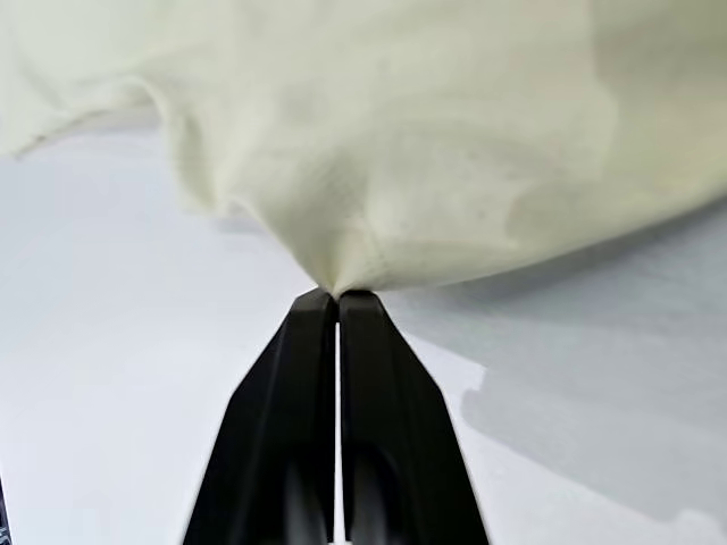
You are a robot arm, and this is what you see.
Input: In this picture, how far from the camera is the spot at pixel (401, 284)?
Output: 0.094 metres.
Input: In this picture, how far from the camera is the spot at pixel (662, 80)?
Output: 0.086 metres.
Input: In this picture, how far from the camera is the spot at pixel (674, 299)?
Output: 0.088 metres.
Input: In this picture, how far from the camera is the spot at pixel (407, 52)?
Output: 0.103 metres.
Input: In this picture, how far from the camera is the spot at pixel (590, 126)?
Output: 0.092 metres.
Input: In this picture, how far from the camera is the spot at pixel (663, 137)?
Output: 0.089 metres.
